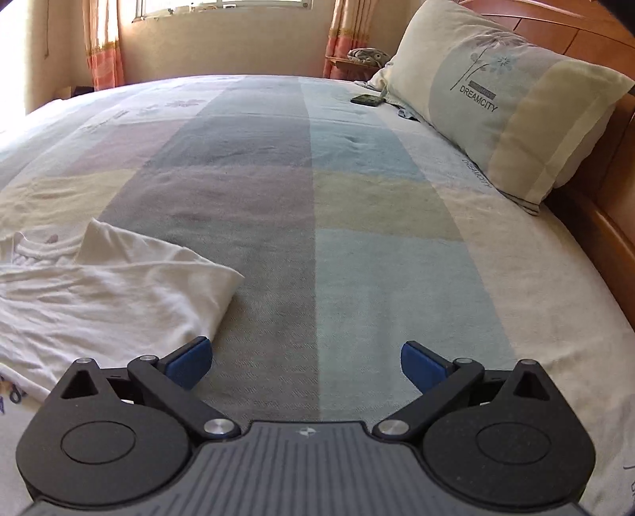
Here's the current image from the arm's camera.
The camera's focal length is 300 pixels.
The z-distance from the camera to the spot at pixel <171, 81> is 964 millimeters.
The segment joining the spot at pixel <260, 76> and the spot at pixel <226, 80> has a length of 167 millimeters.
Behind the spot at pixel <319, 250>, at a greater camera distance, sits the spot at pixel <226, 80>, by 684 millimeters.
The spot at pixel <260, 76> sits 1035 millimeters from the camera.
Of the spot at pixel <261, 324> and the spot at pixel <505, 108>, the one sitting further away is the spot at pixel <505, 108>.
